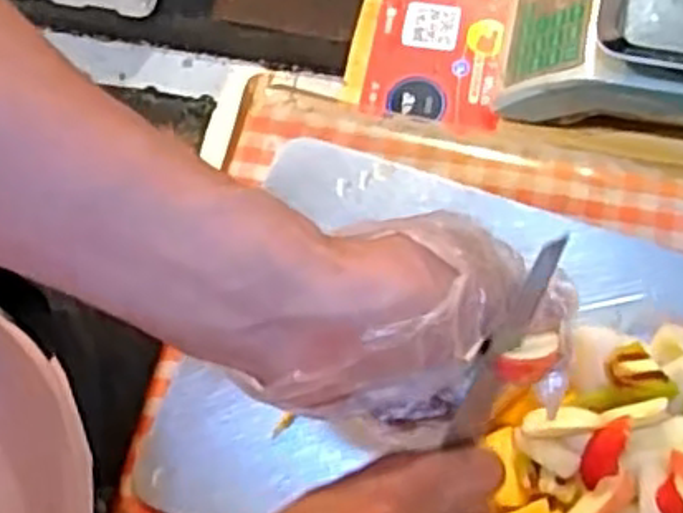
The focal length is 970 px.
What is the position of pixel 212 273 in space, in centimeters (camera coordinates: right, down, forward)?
(-4.4, 0.6, 34.7)

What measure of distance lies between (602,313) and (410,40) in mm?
403

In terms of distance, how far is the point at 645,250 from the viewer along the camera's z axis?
1.958 ft

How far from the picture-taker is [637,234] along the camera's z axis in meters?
0.602

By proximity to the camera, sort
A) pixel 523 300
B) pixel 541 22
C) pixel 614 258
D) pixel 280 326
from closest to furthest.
1. pixel 280 326
2. pixel 523 300
3. pixel 614 258
4. pixel 541 22

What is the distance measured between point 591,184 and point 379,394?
1.025 ft

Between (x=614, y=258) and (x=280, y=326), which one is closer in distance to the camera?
(x=280, y=326)

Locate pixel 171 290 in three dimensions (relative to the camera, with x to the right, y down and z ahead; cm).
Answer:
(-5.9, 1.1, 35.1)

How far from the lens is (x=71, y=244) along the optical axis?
34.9cm

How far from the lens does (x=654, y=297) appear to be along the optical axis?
58.5 cm

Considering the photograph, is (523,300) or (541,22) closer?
(523,300)

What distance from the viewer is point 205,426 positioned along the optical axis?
57.8cm

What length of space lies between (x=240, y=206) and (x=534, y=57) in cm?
50.0

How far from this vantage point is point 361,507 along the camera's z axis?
0.344 metres

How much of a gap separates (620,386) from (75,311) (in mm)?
349

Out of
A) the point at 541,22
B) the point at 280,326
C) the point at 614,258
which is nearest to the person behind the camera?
the point at 280,326

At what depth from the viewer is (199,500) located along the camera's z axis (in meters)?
0.574

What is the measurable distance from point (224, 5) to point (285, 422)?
3.911ft

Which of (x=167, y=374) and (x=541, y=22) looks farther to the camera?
(x=541, y=22)

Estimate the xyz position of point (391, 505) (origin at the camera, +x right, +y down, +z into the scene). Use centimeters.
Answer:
(1.8, 8.5, 34.4)

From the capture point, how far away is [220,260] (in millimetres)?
346

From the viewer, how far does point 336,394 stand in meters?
0.352
